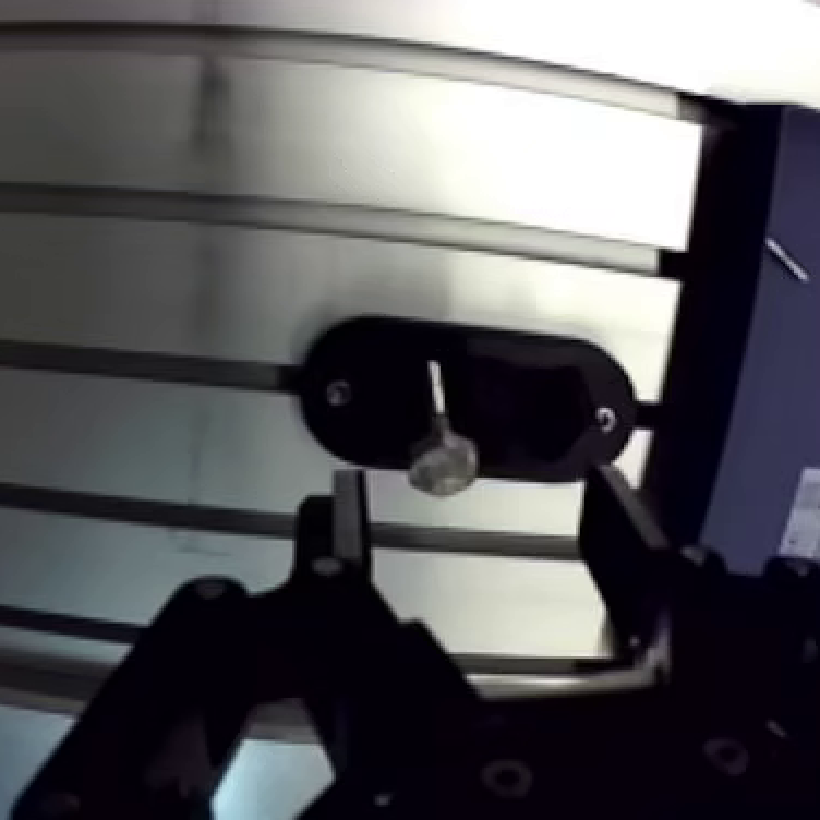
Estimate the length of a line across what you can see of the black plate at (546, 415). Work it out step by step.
Physical span ≈ 10.5 cm
Opposite edges: (297, 386), (636, 413)
Apparent span = √((636 - 297)² + (413 - 386)²) = 340 px
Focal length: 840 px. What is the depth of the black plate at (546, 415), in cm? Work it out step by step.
Distance = focal length · physical span / apparent span = 840 · 10.5 / 340 = 25.9 cm
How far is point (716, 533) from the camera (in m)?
0.27
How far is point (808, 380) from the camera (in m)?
0.25
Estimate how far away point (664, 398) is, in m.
0.26
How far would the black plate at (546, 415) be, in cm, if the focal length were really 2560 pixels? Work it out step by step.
Distance = focal length · physical span / apparent span = 2560 · 10.5 / 340 = 79.1 cm
